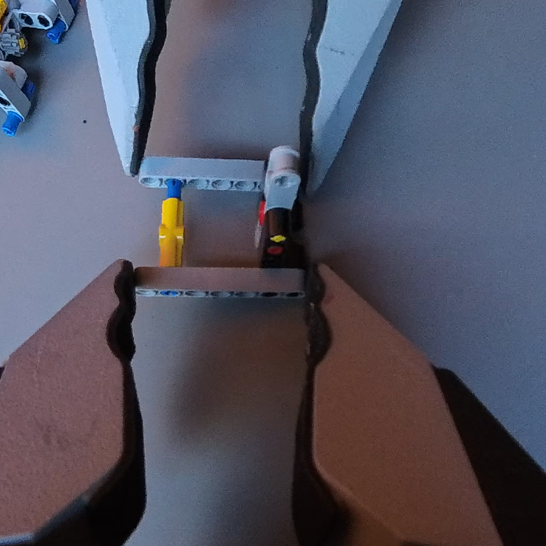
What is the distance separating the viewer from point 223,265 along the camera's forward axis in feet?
0.528

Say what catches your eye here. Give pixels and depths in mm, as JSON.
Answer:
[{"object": "black block", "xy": [277, 239], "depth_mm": 144}, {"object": "grey table", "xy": [508, 236], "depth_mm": 156}, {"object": "blue pin", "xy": [173, 186], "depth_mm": 156}, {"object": "grey holed beam", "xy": [219, 285], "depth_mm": 145}]

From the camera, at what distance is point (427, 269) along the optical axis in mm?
155

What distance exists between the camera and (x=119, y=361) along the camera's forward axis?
0.091 meters

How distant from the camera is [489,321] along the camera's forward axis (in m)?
0.148

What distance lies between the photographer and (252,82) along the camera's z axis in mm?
186

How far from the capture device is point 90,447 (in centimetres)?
7.0

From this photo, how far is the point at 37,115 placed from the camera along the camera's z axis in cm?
19.1

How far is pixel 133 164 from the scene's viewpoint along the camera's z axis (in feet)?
0.505
